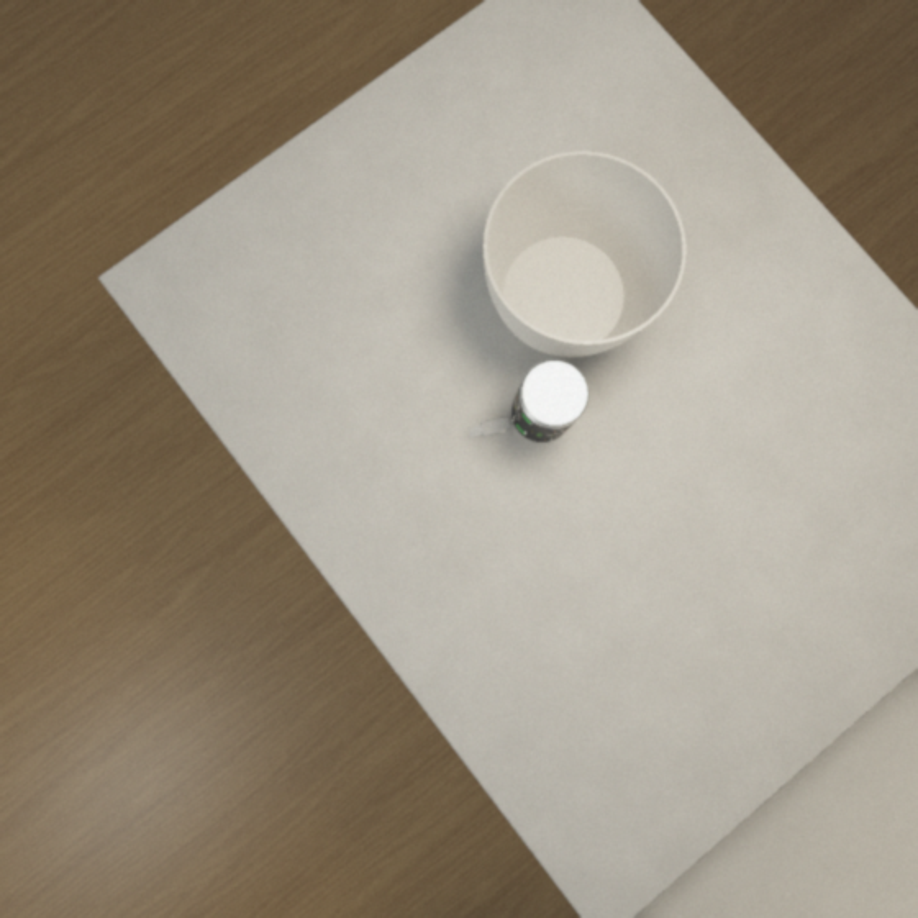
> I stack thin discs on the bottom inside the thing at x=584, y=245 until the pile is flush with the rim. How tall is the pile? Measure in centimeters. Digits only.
13
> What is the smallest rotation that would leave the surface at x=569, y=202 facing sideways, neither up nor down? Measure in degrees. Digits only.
13
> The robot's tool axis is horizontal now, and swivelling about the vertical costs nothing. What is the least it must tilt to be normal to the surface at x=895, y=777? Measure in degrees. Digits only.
0
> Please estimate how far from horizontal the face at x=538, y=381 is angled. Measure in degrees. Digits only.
1
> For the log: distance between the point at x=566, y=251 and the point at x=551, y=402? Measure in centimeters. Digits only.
24
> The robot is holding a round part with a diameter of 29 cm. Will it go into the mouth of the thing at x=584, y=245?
No
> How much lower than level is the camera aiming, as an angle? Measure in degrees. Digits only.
83
